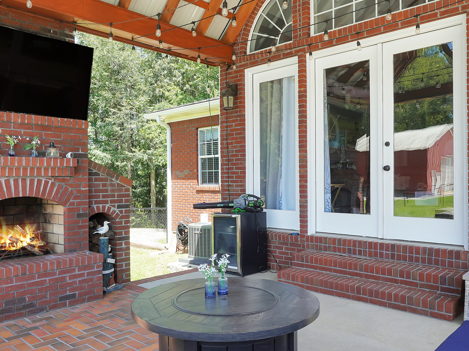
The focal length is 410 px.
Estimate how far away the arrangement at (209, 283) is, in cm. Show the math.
Edges: (206, 263), (214, 297)
Physical size: about 22.8 cm
Size in the image = sqrt((214 - 206)^2 + (297 - 263)^2) = 35 px
Distance from the camera = focal length * physical size / size in the image = 410 * 22.8 / 35 = 267.1 cm
